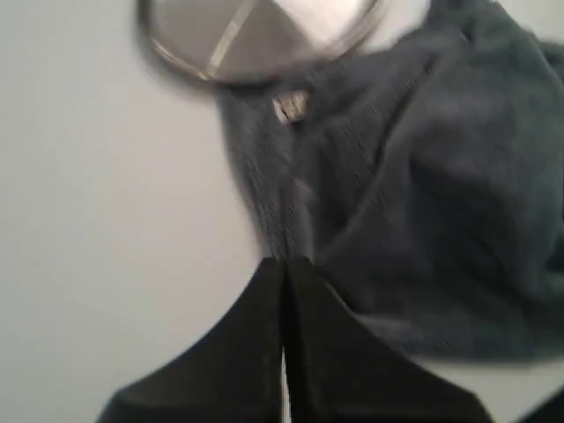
To reach the towel located at (415, 176), the hand has to go right.
Straight-line range from the fingertips to the plate located at (255, 36): 36.3 centimetres.
The towel located at (415, 176) is at a depth of 29.3 centimetres.
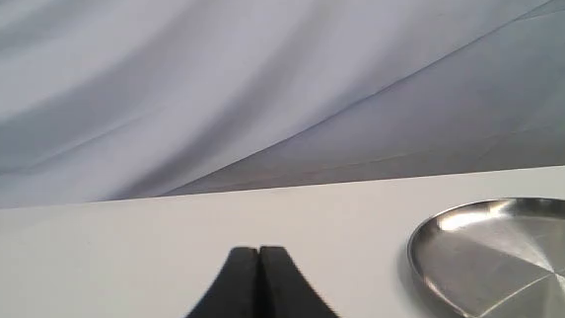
To reach the plate located at (502, 270), the hand has to go right.
The plate located at (502, 270) is at a depth of 46.0 centimetres.
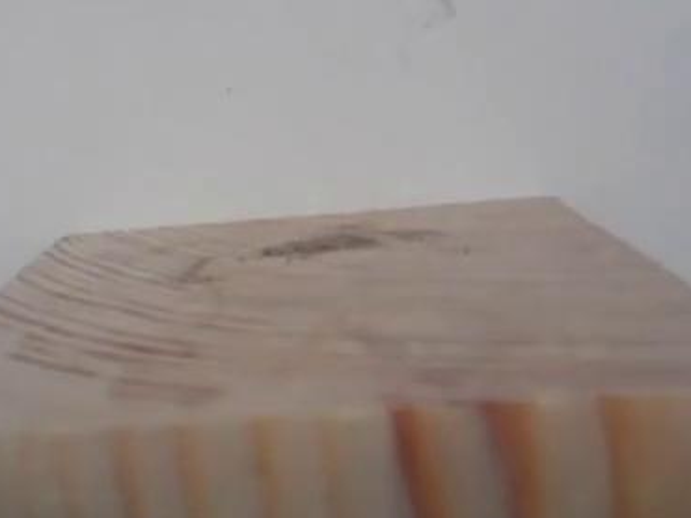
The cube located at (334, 466) is at a depth of 7.2 centimetres.
